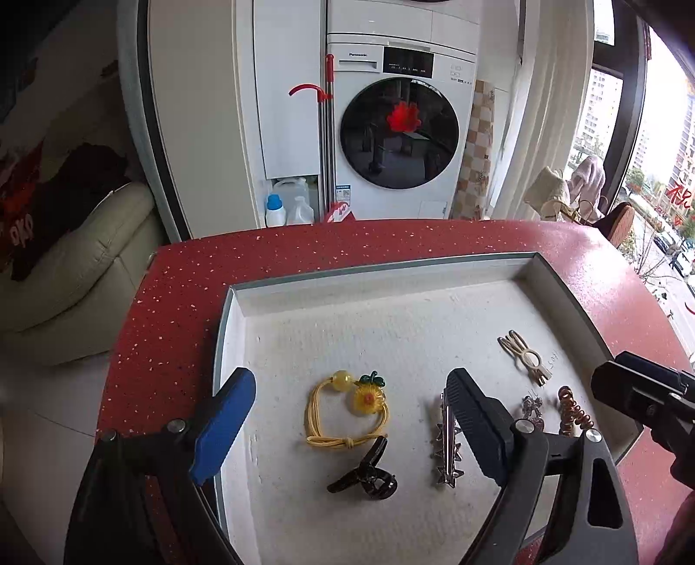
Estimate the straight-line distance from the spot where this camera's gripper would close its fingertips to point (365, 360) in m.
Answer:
0.06

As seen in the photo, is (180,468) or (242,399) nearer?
(180,468)

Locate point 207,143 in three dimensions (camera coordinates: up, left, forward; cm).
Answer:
(43.5, 40.6, 59.0)

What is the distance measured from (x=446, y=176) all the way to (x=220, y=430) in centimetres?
125.3

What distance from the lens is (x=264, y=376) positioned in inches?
6.86

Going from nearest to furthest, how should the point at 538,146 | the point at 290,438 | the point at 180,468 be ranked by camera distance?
the point at 180,468, the point at 290,438, the point at 538,146

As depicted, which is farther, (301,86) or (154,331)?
(301,86)

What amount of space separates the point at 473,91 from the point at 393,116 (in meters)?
0.38

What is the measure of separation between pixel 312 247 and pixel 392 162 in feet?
2.98

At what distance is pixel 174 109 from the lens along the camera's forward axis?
48.2 centimetres

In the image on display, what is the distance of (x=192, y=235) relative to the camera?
2.658 feet

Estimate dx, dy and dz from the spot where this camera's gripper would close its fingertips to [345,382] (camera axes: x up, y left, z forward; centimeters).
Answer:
(-1.9, 0.3, 3.2)

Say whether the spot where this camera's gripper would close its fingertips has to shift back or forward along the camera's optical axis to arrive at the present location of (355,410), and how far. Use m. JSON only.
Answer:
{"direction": "forward", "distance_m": 0.028}

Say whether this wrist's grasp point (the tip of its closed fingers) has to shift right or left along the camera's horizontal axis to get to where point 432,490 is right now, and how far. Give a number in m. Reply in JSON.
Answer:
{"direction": "right", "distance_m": 0.048}

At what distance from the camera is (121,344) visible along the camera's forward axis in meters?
0.18

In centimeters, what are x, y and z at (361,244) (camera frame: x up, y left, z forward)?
(5.6, -1.1, 28.2)

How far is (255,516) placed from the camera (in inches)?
4.26

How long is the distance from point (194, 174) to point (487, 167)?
1251 millimetres

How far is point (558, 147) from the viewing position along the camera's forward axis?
0.68 meters

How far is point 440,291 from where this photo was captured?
229 mm

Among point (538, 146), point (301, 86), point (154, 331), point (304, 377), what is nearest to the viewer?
point (304, 377)

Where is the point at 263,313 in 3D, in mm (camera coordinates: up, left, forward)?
(-13, 69, 207)

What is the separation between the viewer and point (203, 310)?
21.6 centimetres

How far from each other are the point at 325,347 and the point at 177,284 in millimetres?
177

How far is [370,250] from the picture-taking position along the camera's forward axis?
0.900ft

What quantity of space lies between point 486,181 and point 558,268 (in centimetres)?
110.2

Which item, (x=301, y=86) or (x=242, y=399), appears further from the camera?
(x=301, y=86)
